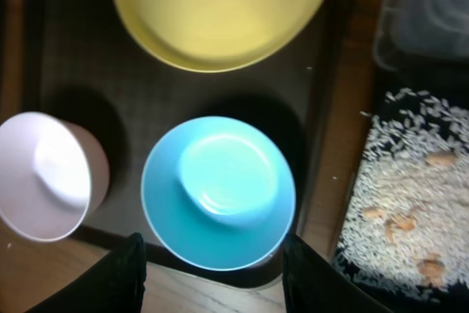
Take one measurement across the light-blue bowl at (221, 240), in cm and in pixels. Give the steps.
Physical span ≈ 12.0 cm
Edge pixels: (218, 116), (218, 269)
Span in the image = 269 - 116 = 153 px
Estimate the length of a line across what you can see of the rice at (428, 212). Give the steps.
Physical span ≈ 15.4 cm
Edge pixels: (406, 294), (457, 107)
Span in the image = √((457 - 406)² + (294 - 107)²) = 194 px
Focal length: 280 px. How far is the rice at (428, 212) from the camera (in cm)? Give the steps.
Distance from the camera = focal length · physical span / span in the image = 280 · 15.4 / 194 = 22.2 cm
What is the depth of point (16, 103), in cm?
31.2
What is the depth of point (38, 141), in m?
0.291
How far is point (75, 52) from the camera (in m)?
0.284
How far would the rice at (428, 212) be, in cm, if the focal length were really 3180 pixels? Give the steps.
Distance from the camera = focal length · physical span / span in the image = 3180 · 15.4 / 194 = 252.4 cm
